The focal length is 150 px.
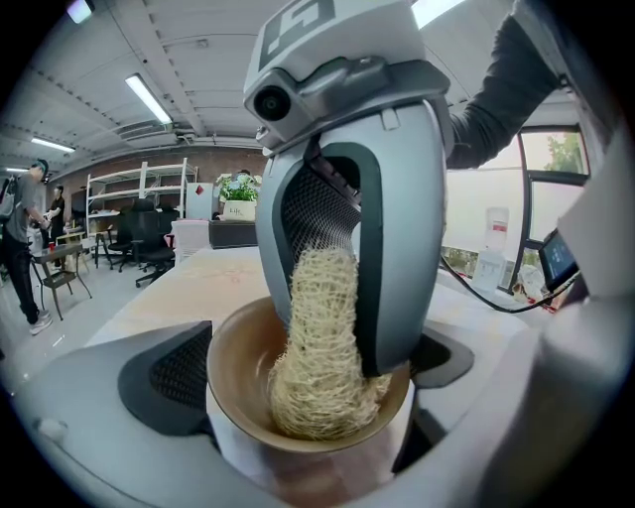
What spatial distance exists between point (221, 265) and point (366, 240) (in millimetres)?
365

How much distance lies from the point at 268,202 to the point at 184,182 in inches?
131.32

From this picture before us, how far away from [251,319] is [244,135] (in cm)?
413.8

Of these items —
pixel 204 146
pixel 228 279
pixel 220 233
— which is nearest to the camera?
pixel 228 279

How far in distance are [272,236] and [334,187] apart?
0.188 feet

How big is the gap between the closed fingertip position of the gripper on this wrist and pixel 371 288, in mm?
70

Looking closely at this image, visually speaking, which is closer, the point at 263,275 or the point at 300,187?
the point at 300,187

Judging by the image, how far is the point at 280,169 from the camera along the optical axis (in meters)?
0.097

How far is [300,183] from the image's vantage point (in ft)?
0.307

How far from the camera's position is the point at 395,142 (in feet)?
0.170

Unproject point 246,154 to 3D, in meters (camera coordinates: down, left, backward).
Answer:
(-2.229, 1.501, -2.890)

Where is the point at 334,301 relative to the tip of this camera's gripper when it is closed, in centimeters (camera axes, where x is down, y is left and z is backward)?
(-3.6, 0.0, 5.9)

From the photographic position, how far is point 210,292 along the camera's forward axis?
20.6 cm

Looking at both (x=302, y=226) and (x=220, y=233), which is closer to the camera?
(x=302, y=226)

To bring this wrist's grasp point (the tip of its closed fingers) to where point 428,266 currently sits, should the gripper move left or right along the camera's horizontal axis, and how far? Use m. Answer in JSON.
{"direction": "right", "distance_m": 0.033}

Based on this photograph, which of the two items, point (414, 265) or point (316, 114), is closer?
point (414, 265)

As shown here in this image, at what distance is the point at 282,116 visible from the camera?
0.074 meters

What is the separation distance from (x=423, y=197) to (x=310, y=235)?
71mm

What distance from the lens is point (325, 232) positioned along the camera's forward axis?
11.0cm

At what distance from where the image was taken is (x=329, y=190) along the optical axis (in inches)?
4.07

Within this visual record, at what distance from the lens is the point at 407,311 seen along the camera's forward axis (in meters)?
0.047

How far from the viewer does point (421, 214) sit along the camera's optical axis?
0.152ft

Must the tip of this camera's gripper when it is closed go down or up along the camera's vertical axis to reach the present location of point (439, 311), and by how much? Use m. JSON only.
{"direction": "down", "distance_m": 0.045}

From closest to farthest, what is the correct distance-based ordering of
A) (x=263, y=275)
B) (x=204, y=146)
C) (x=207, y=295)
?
(x=207, y=295) → (x=263, y=275) → (x=204, y=146)

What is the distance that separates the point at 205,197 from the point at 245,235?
270.7 centimetres

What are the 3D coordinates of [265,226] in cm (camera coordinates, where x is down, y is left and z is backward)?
(-1.7, 3.2, -9.8)

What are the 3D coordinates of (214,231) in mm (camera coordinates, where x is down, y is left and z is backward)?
(-69, 333, -455)
